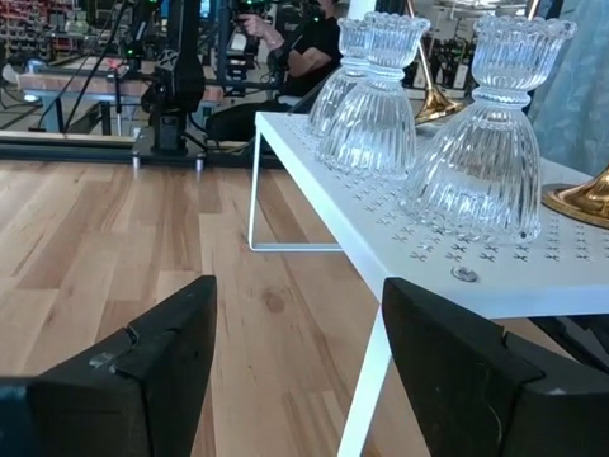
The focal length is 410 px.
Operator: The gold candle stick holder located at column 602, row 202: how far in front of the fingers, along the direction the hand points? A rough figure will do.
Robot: 5 in ahead.
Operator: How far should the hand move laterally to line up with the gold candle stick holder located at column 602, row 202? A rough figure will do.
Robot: 7 in to the right, more or less.
